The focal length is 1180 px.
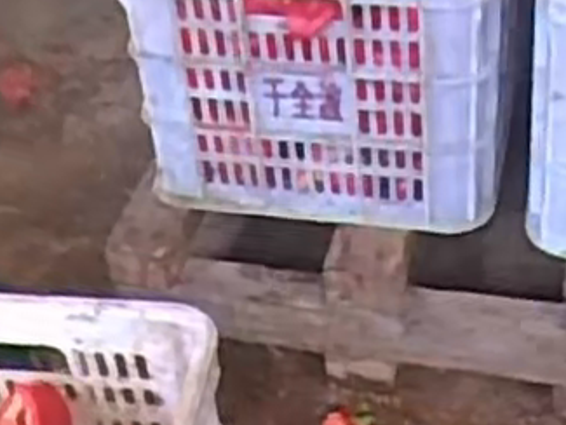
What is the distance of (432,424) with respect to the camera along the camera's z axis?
3.781 ft

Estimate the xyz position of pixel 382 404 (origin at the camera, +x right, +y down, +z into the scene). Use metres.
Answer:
(0.099, 0.190, 1.171)

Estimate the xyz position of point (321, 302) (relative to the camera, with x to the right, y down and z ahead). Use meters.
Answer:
(0.038, 0.087, 1.151)

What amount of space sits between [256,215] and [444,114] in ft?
0.766

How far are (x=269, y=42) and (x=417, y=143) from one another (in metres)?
0.164

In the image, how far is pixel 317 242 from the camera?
1216 millimetres

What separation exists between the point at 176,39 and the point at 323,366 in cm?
36.2

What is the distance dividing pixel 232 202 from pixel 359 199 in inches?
5.15

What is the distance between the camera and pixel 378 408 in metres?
1.156

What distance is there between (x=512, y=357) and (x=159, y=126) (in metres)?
0.409

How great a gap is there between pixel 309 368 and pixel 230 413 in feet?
0.306

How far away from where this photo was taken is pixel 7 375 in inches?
37.73

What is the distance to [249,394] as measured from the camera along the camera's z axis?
1223 mm

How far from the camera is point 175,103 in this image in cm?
112.9

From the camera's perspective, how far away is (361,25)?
1.028m

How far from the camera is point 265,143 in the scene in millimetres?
1136

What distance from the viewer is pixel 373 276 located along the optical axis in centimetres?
110.8

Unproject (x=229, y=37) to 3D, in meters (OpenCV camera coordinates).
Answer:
(-0.049, -0.160, 1.075)
